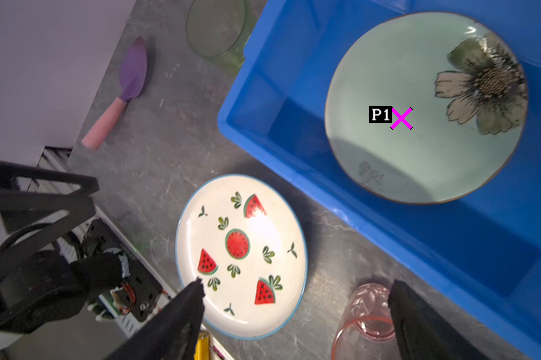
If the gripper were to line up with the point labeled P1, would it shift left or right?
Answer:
right
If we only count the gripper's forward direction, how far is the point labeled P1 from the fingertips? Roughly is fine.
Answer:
approximately 7 inches
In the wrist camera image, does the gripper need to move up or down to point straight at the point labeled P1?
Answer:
up
